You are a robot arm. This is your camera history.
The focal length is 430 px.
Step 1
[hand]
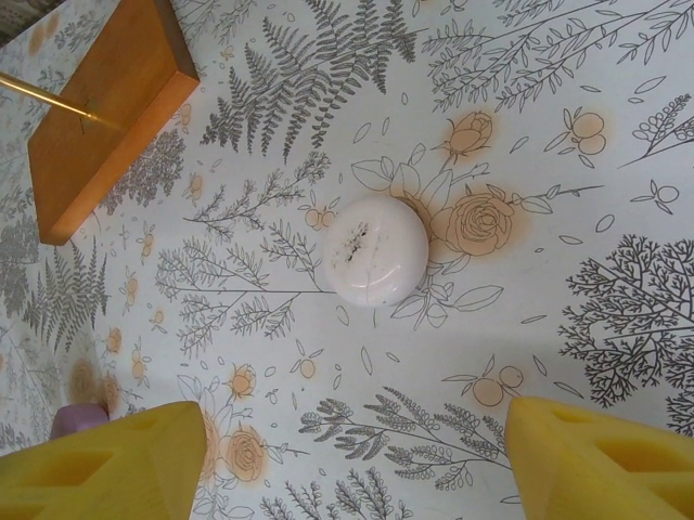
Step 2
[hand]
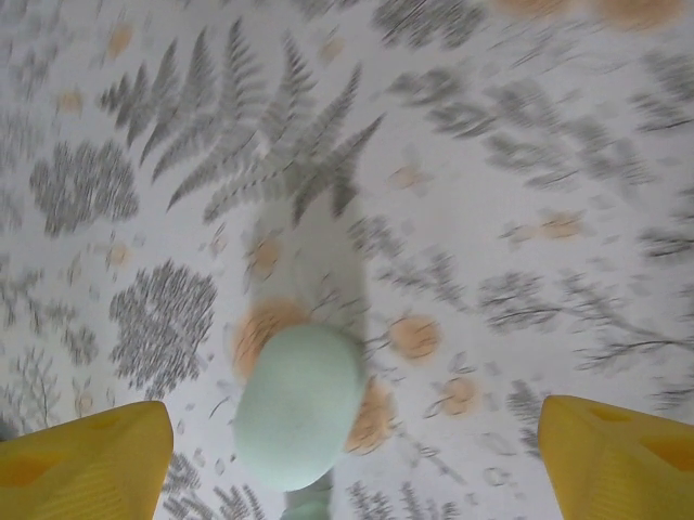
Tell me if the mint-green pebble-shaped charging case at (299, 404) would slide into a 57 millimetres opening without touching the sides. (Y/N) Y
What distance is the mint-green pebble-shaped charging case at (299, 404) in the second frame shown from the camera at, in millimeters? 148 millimetres, roughly.
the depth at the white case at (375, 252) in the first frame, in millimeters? Its depth is about 175 millimetres.
